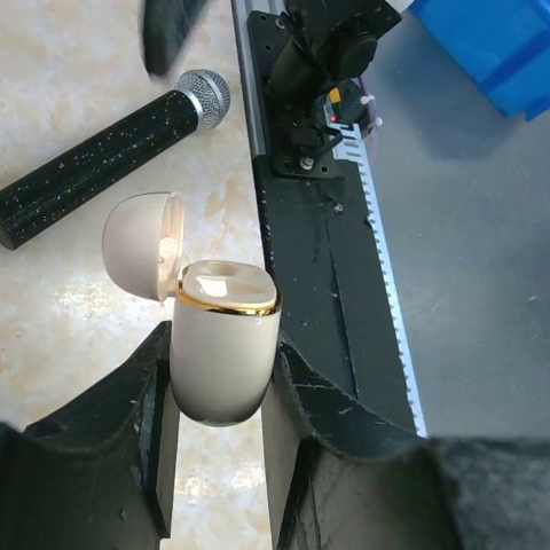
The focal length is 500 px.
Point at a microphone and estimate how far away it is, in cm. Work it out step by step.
Position in the image: (33, 203)
Edges: (94, 135), (121, 178)
Apparent span = sqrt((121 - 94)^2 + (178 - 135)^2) = 51 px
Physical span: about 3.7 cm
Depth = focal length * physical span / apparent span = 500 * 3.7 / 51 = 36.3 cm
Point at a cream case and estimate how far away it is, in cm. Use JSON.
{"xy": [226, 292], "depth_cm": 9.7}
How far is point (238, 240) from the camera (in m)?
0.43
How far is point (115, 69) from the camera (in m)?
0.44
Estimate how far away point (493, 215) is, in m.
0.56
